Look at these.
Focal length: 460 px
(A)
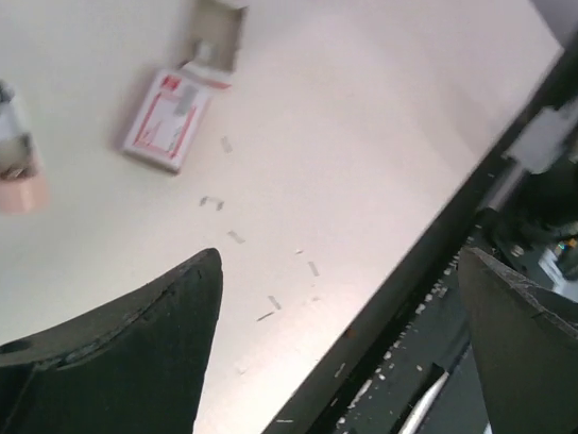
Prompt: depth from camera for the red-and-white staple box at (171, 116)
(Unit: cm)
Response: 32.0

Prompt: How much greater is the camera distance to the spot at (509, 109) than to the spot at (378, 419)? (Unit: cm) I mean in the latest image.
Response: 15.9

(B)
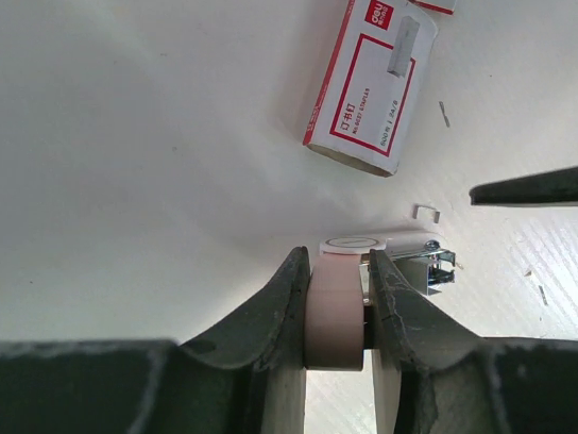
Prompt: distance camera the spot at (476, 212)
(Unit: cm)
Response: 21.5

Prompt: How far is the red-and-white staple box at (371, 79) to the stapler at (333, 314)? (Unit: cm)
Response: 10.1

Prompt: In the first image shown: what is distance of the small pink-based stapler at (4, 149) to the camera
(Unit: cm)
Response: 27.4

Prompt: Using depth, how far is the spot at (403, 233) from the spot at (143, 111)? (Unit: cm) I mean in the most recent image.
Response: 11.6

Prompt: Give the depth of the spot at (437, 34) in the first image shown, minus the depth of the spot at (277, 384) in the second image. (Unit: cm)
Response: 40.2

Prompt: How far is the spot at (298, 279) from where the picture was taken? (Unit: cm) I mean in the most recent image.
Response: 11.7

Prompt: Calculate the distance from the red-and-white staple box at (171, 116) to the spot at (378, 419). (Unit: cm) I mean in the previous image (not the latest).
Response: 27.1

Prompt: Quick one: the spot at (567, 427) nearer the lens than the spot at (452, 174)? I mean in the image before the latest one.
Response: yes

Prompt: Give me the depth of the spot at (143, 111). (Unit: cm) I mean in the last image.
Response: 16.4

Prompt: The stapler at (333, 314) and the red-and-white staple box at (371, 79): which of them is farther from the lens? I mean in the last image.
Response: red-and-white staple box

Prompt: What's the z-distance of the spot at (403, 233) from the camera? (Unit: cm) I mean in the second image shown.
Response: 20.0

